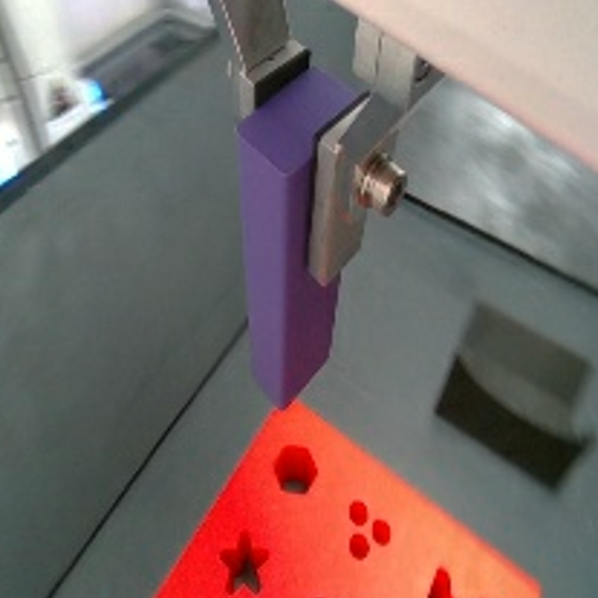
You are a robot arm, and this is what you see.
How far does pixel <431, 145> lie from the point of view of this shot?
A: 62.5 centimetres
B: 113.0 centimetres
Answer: A
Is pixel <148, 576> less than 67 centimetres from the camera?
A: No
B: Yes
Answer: B
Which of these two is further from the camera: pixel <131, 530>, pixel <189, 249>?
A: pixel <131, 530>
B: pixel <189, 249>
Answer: B
